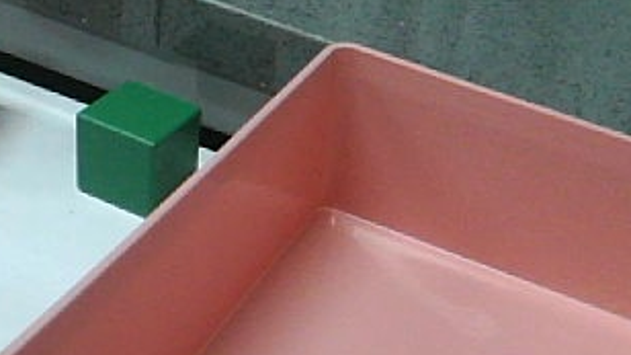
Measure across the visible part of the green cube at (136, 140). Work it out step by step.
Actual size ~ 6.7 cm
Edges: (113, 204), (155, 91)
Size in the image = sqrt((155 - 113)**2 + (204 - 91)**2) = 121 px
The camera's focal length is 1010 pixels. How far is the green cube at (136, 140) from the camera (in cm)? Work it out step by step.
Distance from the camera = focal length * actual size / size in the image = 1010 * 6.7 / 121 = 55.9 cm
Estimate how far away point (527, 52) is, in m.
0.579
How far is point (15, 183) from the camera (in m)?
0.561
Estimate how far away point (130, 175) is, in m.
0.542
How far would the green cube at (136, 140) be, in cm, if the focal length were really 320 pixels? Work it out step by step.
Distance from the camera = focal length * actual size / size in the image = 320 * 6.7 / 121 = 17.7 cm
